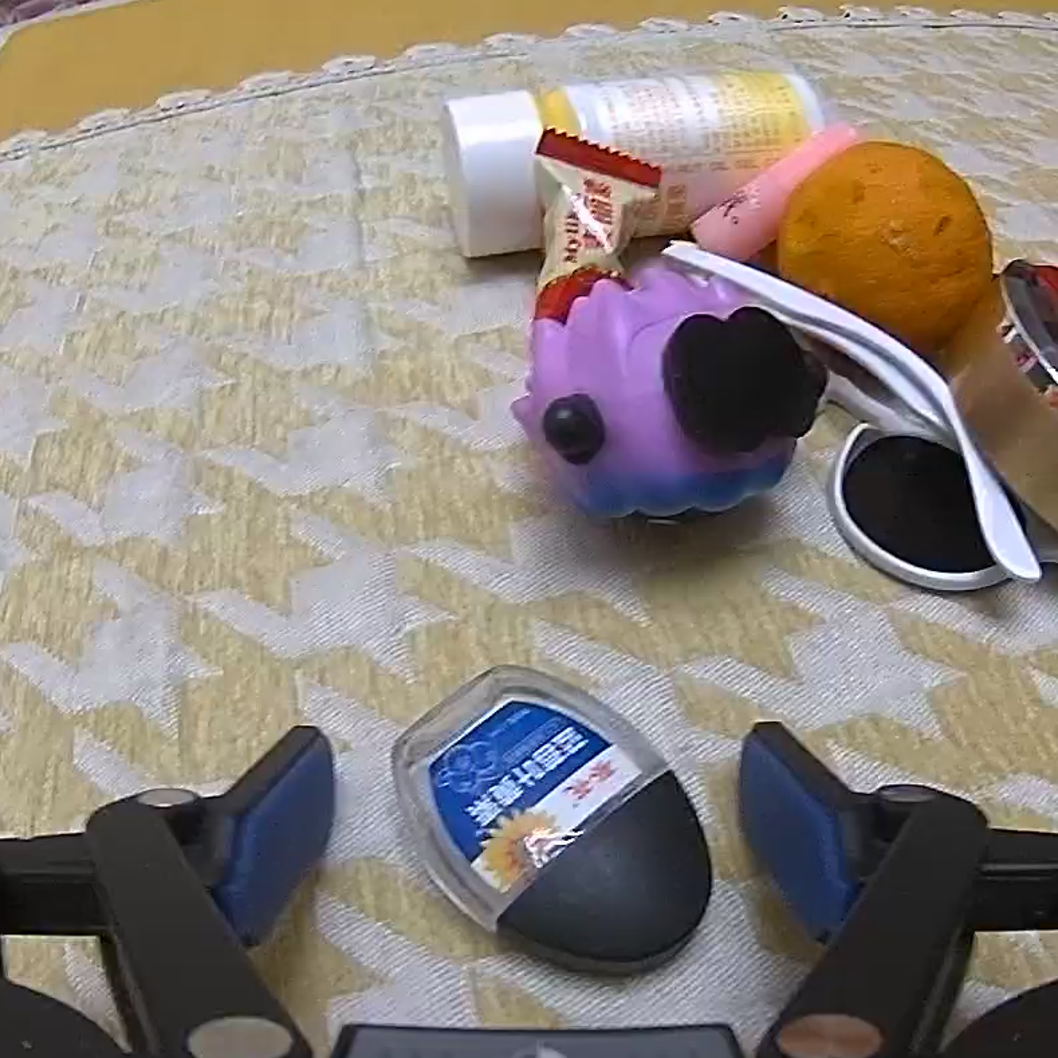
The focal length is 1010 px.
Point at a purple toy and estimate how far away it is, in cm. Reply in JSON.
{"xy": [668, 397], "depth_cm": 17.1}
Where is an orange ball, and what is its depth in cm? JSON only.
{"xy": [884, 228], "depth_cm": 21.0}
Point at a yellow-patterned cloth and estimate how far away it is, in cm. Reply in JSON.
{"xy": [169, 469], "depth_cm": 22.2}
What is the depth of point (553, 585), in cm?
19.8
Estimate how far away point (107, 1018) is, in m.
0.13
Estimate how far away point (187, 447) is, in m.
0.23
